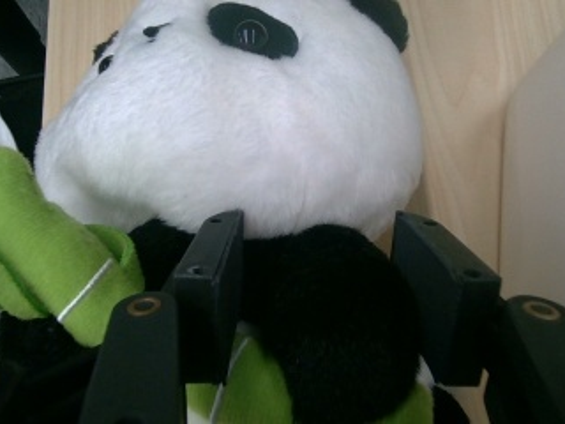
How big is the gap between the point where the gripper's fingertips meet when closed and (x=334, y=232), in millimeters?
8

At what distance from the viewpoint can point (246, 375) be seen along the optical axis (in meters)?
0.09

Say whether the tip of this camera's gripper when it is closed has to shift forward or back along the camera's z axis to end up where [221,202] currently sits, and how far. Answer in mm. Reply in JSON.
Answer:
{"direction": "back", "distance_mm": 18}

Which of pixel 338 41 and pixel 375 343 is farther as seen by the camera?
pixel 338 41

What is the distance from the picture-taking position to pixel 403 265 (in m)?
0.09

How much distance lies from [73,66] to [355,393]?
0.24 metres

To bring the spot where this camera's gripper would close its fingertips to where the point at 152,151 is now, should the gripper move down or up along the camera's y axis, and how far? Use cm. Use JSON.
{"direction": "up", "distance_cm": 2.6}

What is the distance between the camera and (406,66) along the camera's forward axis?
0.21 m

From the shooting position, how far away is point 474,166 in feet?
0.65

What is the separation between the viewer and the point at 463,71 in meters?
0.21

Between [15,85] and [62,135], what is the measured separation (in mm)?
438

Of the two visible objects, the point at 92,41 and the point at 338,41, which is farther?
the point at 92,41

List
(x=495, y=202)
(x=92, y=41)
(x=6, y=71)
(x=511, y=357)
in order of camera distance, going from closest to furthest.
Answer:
(x=511, y=357) → (x=495, y=202) → (x=92, y=41) → (x=6, y=71)

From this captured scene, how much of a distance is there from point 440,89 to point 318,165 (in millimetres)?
128

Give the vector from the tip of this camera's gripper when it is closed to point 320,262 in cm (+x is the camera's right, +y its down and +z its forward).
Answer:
(0.2, 0.5, -0.9)

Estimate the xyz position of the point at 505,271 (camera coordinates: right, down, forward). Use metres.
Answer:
(0.108, 0.029, 0.185)

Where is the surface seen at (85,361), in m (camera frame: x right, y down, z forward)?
(-0.032, 0.024, 0.062)

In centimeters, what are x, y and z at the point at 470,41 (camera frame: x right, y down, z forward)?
(10.3, -9.3, 21.0)

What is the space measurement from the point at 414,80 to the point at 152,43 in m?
0.15

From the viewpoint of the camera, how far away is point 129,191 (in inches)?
3.84

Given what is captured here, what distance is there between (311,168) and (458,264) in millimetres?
53

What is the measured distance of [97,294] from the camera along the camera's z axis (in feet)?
0.26

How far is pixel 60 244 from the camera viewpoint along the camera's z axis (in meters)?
0.08

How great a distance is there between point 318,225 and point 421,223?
35 millimetres

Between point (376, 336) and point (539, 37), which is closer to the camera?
point (376, 336)

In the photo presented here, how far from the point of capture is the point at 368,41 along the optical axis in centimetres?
13.1

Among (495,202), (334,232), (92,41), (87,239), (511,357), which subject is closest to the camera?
(511,357)
